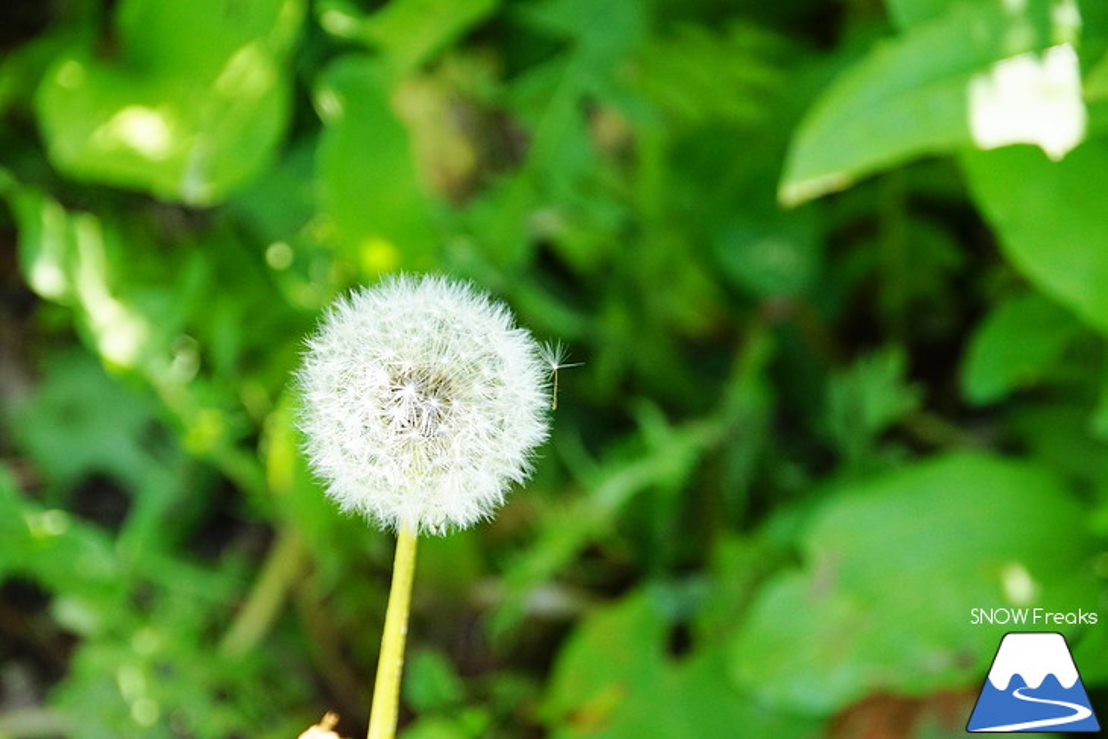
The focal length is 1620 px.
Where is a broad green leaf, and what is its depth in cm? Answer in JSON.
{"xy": [914, 581], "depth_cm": 38.6}
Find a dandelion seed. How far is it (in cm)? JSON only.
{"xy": [554, 366], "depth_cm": 27.9}
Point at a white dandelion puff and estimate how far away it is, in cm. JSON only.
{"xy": [422, 404], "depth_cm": 25.9}
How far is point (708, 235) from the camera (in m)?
0.490
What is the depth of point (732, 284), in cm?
50.2
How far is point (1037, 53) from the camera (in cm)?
34.0
